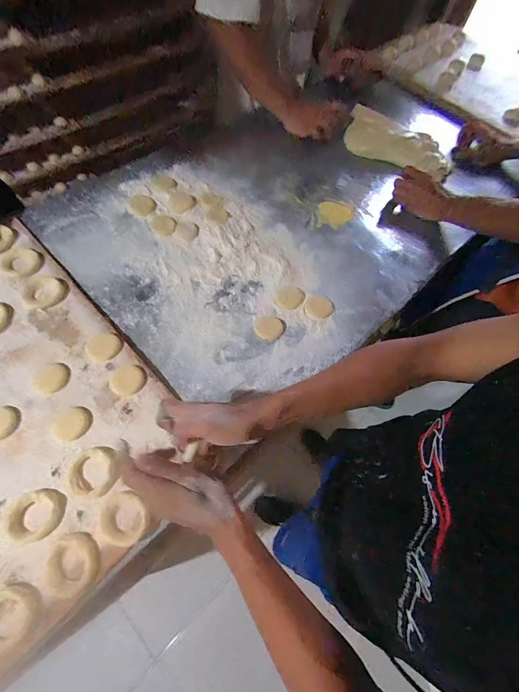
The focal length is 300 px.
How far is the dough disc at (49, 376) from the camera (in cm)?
44.9
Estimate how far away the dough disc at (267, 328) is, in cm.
52.5
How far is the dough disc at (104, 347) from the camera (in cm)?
47.8
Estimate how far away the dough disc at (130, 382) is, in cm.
45.3
